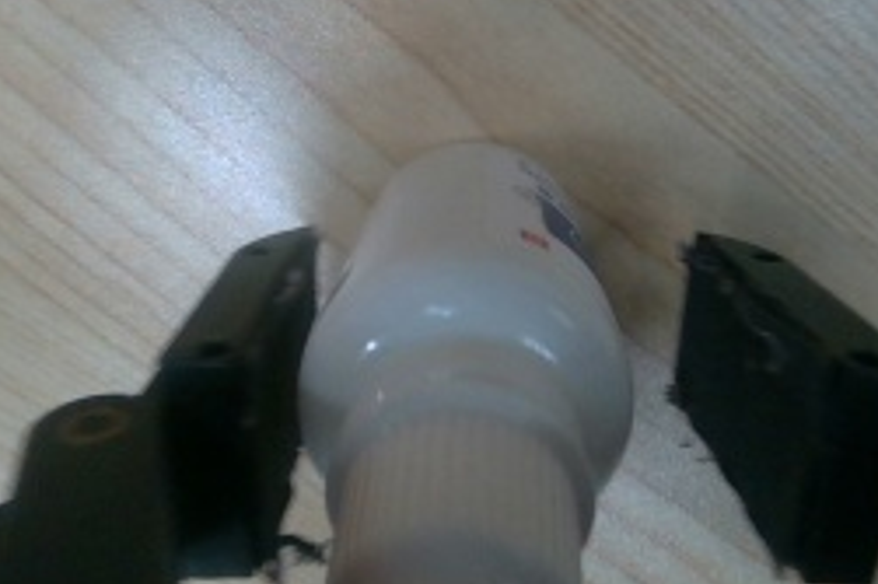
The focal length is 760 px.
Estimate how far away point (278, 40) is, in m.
0.107
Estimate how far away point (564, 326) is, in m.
0.067
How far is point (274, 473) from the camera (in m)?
0.077
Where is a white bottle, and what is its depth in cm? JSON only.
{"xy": [466, 358], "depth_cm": 6.4}
